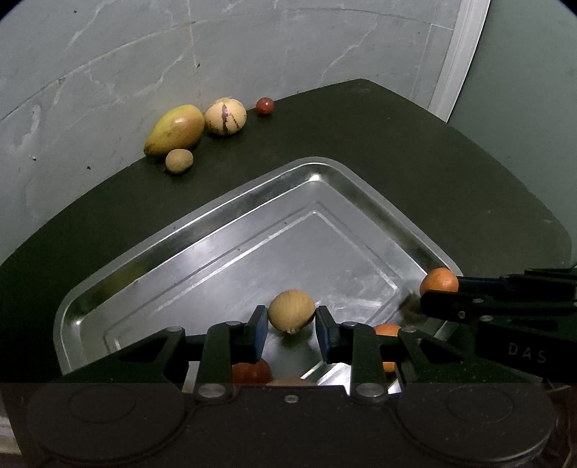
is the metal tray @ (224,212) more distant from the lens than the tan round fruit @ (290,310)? yep
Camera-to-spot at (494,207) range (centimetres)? 27.7 cm
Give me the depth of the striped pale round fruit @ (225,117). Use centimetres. 26.7 cm
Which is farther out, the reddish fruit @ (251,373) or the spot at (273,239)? the spot at (273,239)
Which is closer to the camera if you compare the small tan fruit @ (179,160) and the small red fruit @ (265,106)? the small tan fruit
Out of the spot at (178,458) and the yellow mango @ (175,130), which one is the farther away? the yellow mango @ (175,130)
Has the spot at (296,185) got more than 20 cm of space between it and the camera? yep
